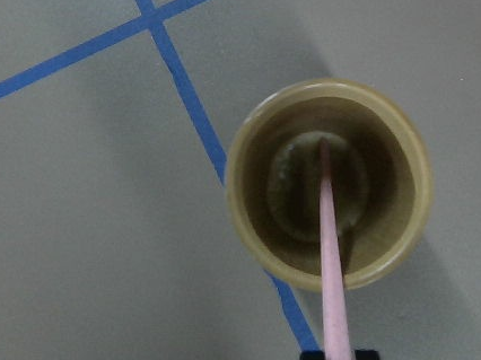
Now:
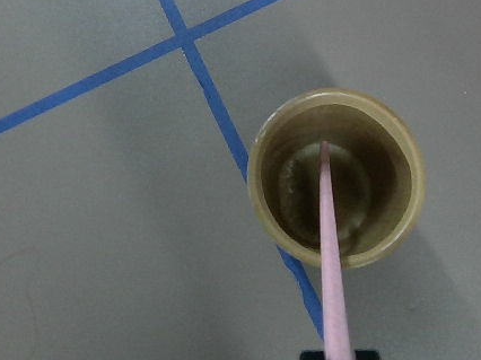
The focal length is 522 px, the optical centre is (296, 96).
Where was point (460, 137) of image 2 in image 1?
[455, 128]
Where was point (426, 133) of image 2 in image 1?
[418, 124]
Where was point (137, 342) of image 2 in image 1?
[99, 354]
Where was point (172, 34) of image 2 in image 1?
[138, 14]
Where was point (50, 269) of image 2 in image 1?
[2, 274]
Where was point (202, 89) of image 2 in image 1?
[172, 75]
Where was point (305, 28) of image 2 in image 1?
[286, 8]
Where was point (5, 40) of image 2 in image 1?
out of view
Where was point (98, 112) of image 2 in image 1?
[56, 100]
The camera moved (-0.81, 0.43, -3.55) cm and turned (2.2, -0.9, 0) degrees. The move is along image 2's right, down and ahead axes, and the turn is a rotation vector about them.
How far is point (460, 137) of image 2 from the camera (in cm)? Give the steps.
Same point in image 1: (455, 128)
Lens distortion: small
Without the rotation = (455, 128) rotated by (-2.2, 0.9, 0) degrees = (465, 148)
Disparity in y = 148 - 137 = 11 px
Pixels from centre = 148 - 96 = 52 px
Depth = (focal length * move down - pixels from centre * move ahead) / disparity = (522 * 0.43 - 52 * (-3.55)) / 11 = (224.46 - (-184.6)) / 11 = 409.06 / 11 = 37.2 cm
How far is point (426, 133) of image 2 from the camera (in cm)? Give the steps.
Same point in image 1: (418, 124)
Lens distortion: small
Without the rotation = (418, 124) rotated by (-2.2, 0.9, 0) degrees = (427, 144)
Disparity in y = 144 - 133 = 11 px
Pixels from centre = 144 - 96 = 48 px
Depth = (focal length * move down - pixels from centre * move ahead) / disparity = (522 * 0.43 - 48 * (-3.55)) / 11 = (224.46 - (-170.4)) / 11 = 394.86 / 11 = 35.9 cm
